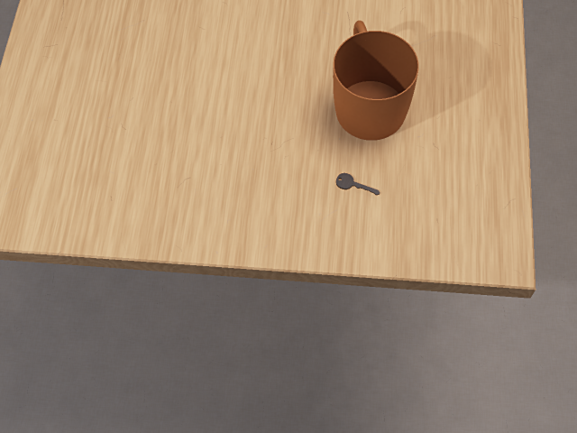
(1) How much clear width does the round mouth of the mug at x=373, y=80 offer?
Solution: about 93 mm
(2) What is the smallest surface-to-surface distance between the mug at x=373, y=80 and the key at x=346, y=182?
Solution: about 51 mm
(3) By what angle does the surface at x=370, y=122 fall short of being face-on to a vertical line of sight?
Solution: about 87 degrees
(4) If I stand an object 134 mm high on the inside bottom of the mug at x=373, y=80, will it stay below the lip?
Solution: nope
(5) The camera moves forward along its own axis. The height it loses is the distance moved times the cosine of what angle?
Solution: about 26 degrees
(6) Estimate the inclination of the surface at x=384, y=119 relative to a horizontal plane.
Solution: about 87 degrees
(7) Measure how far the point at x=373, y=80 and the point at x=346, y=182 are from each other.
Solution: about 148 mm
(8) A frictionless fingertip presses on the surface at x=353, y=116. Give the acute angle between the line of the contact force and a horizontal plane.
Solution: about 3 degrees
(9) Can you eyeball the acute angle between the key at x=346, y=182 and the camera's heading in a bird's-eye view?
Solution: about 64 degrees
